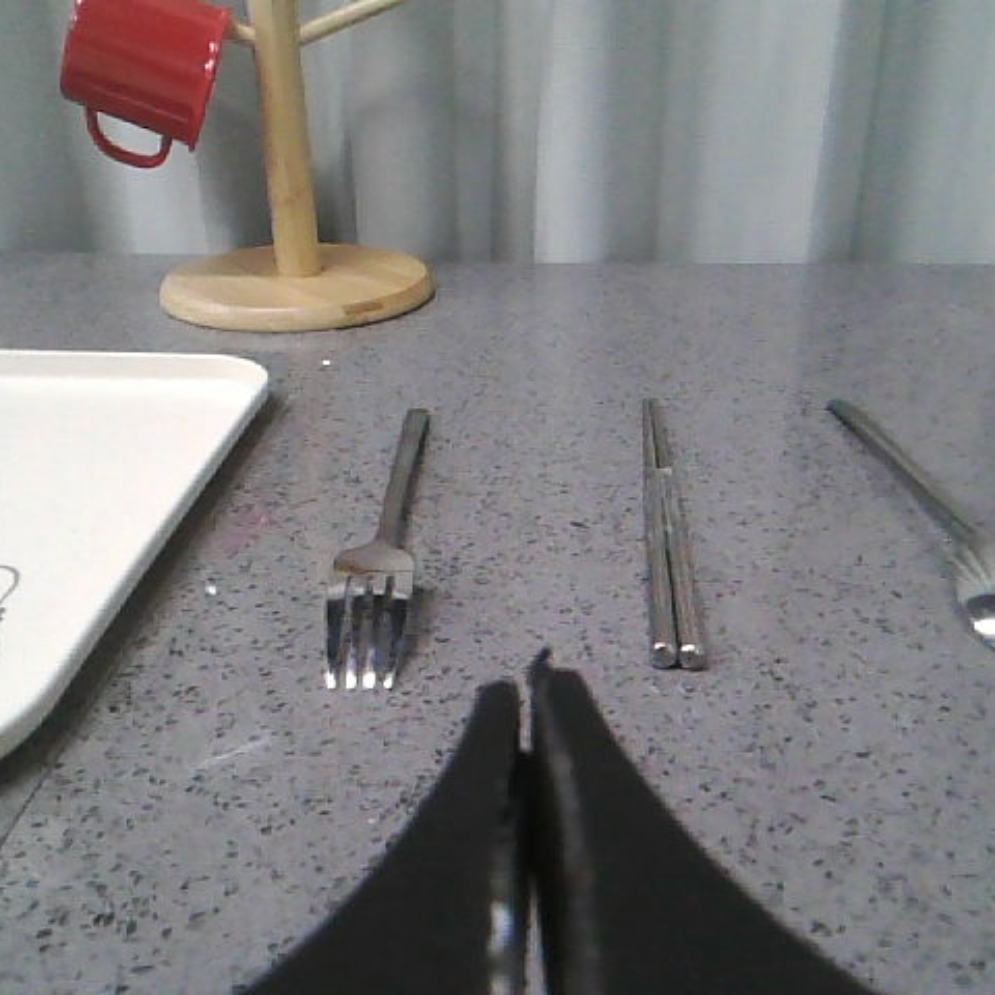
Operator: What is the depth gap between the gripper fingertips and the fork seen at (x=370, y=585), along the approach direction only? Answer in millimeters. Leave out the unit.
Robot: 156
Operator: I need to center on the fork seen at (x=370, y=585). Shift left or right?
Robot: left
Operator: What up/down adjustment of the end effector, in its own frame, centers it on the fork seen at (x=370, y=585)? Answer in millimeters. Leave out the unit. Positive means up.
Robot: -57
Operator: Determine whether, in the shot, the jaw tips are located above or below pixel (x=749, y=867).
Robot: above
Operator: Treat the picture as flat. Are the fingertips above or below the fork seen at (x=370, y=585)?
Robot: below
